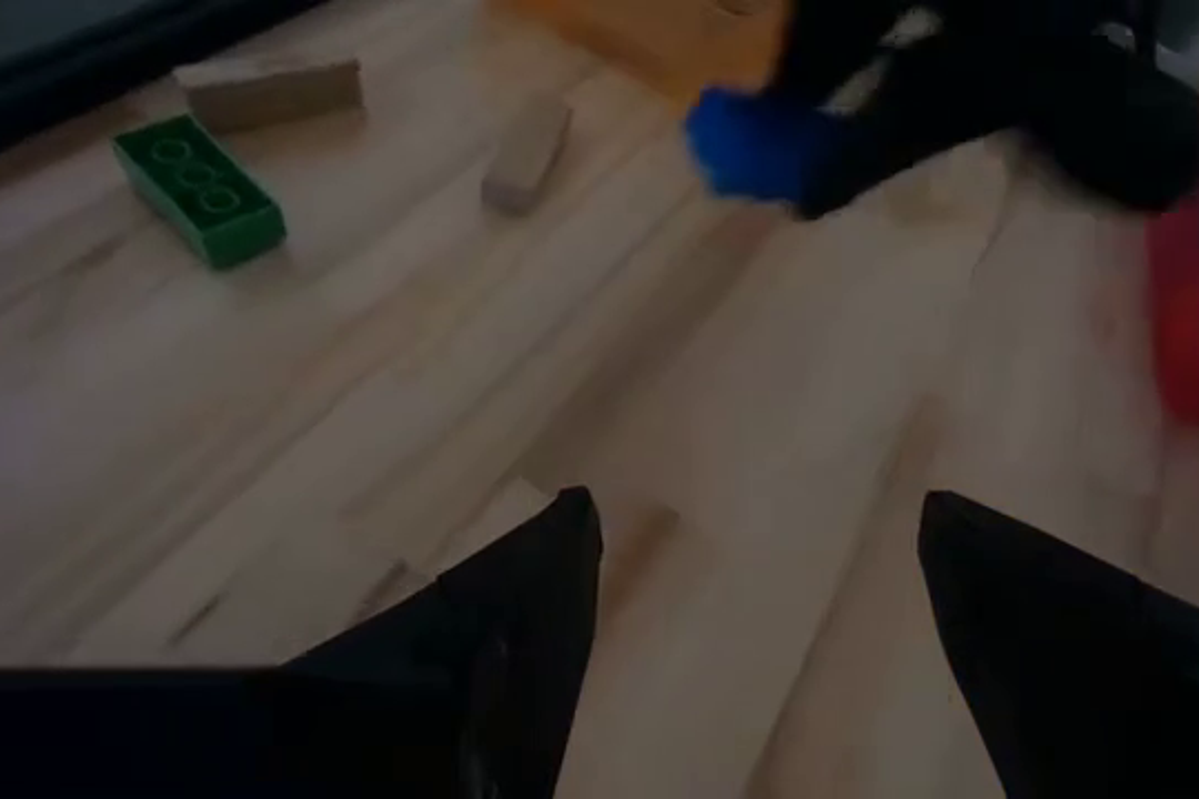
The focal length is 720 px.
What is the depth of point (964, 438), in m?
0.360
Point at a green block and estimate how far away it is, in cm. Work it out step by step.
Pixel: (194, 185)
Edge pixels: (142, 129), (258, 251)
Size in pixels = √((258 − 142)² + (251 − 129)²) = 168 px
Physical size ≈ 6.8 cm
Depth = focal length × physical size ÷ size in pixels = 720 × 6.8 ÷ 168 = 29.1 cm
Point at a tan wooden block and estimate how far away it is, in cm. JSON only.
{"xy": [267, 89], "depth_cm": 32.5}
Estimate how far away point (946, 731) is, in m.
0.280
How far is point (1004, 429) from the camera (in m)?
0.370
